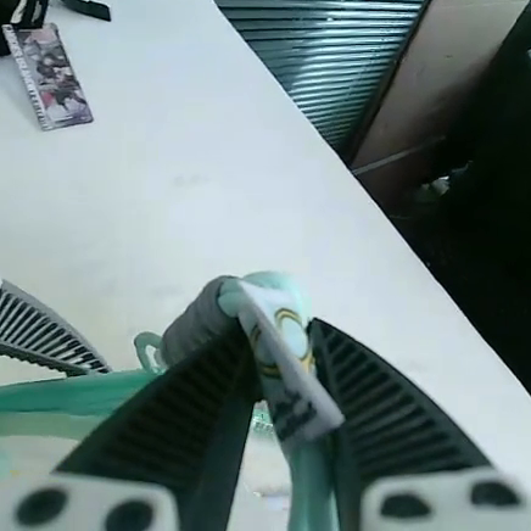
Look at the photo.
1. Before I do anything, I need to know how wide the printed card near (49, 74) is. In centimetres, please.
Roughly 4.5 centimetres.
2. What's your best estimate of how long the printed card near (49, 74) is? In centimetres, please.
9.4 centimetres or so.
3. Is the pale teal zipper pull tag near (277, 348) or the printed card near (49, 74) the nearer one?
The pale teal zipper pull tag is nearer the lens.
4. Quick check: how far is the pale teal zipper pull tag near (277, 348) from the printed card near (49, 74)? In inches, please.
Best guess: 19.1 inches.
